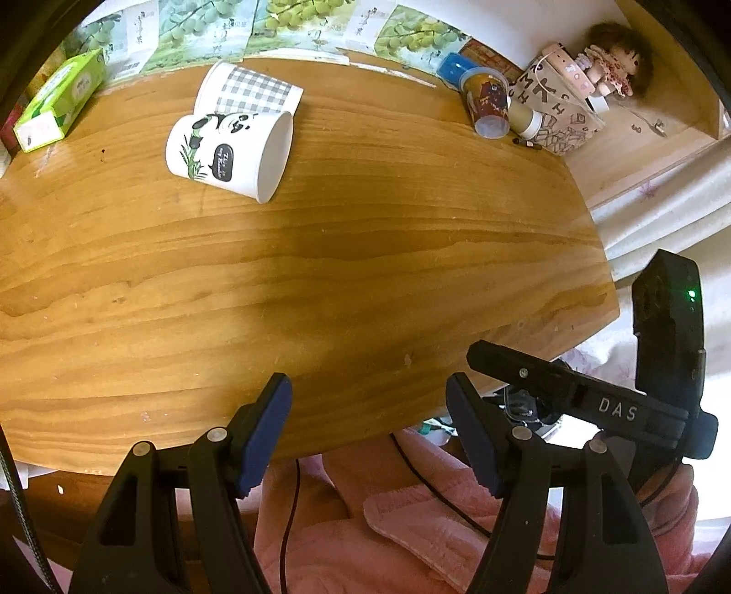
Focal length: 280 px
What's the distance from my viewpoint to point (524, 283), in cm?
Looks like 30.4 centimeters.
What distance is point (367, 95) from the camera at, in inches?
About 11.3 inches.
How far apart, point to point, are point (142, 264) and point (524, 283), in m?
Straight line: 0.390 meters.
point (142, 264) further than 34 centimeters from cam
no
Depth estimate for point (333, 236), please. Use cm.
22.4 centimeters, roughly.
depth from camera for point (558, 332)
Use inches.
Close to 12.4 inches.
